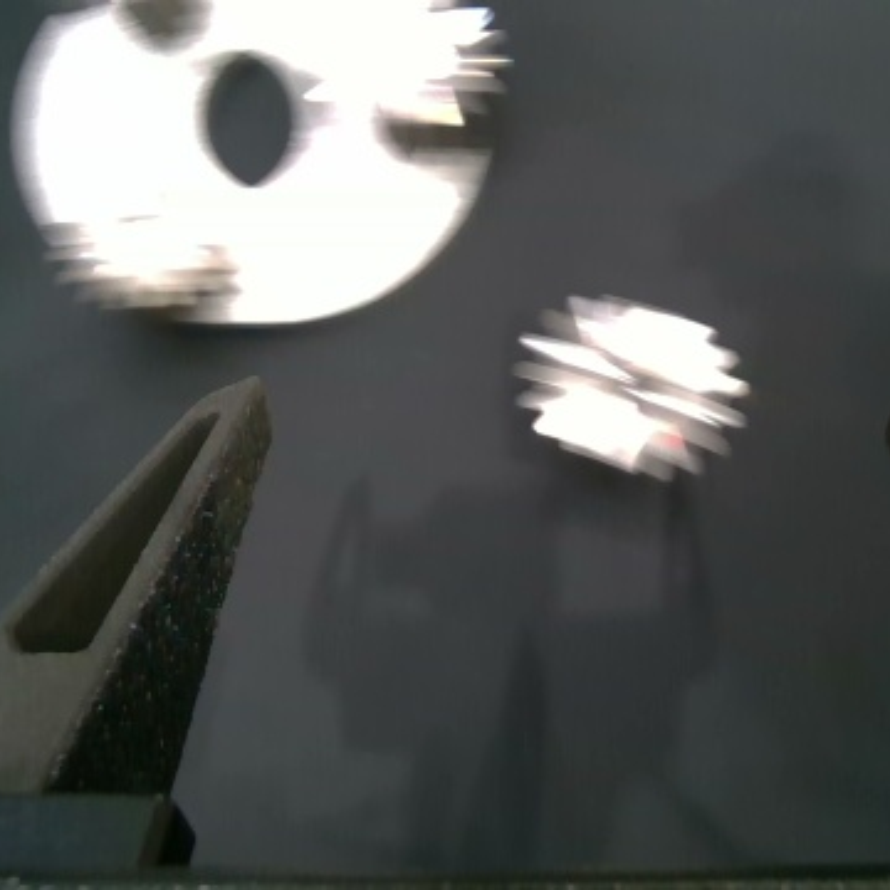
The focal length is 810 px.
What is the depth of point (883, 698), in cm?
26.0
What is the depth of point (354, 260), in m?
0.260
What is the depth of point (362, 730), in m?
0.258
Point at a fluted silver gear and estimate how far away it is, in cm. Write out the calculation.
Pixel: (634, 391)
Edge pixels: (605, 461), (656, 311)
Apparent size = √((656 − 605)² + (461 − 311)²) = 158 px
Real size ≈ 4.7 cm
Distance = focal length × real size ÷ apparent size = 810 × 4.7 ÷ 158 = 24.1 cm
